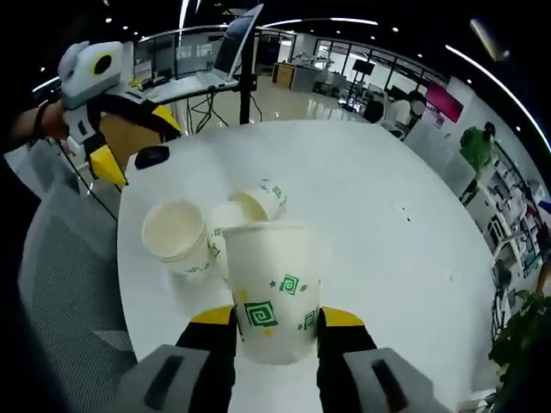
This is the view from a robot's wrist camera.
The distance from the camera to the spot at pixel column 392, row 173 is 487 mm.
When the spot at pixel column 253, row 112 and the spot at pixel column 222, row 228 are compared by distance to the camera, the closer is the spot at pixel column 222, row 228.
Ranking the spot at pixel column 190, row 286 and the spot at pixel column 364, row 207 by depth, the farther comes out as the spot at pixel column 364, row 207.
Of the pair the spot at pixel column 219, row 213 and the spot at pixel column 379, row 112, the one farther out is the spot at pixel column 379, row 112.
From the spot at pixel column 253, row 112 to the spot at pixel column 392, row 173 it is 2526 mm.
